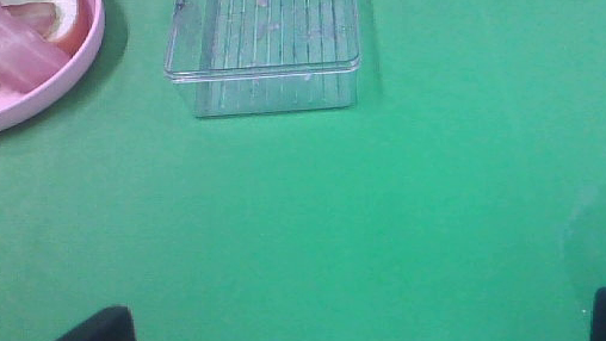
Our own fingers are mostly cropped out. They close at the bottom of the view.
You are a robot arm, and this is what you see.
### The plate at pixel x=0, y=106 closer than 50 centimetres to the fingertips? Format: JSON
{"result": true}

